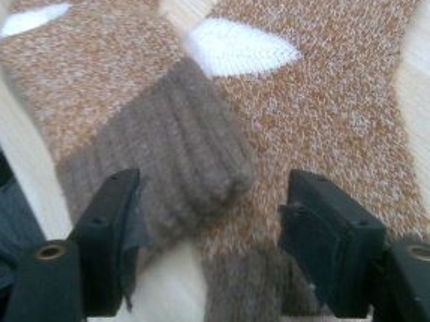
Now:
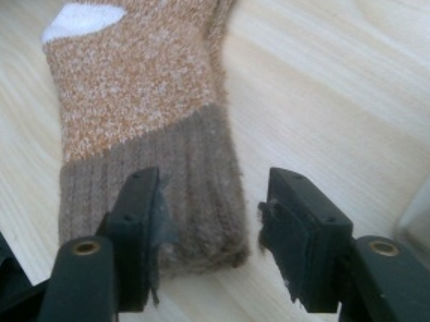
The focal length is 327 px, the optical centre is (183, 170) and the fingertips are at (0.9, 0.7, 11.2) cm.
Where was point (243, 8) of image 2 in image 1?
[423, 30]
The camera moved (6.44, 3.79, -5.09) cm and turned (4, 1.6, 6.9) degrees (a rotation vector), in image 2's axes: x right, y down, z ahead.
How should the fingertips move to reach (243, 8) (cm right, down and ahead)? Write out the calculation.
In image 1: (423, 30)
Lens distortion: small
With the camera's turn undone = (423, 30) rotated by (-4, -1.6, -6.9) degrees = (386, 33)
Shift in x = 386 - 243 = 143 px
Pixels from centre = 386 - 183 = 203 px
Depth = (focal length * move right - pixels from centre * move ahead) / shift = (327 * 6.44 - 203 * (-5.09)) / 143 = (2105.88 - (-1033.27)) / 143 = 3139.15 / 143 = 22.0 cm
Right of the camera = (x - centre x) * depth / focal length = (243 - 183) * 22.0 / 327 = 4.0 cm
Down from the camera = (y - centre y) * depth / focal length = (8 - 170) * 22.0 / 327 = -10.9 cm
From the fingertips = (right, down, depth) - fingertips = (4.0, -10.9, 22.0) - (0.9, 0.7, 11.2) = (3.1, -11.6, 10.8) cm
If I closed now, would that point be between the fingertips? no
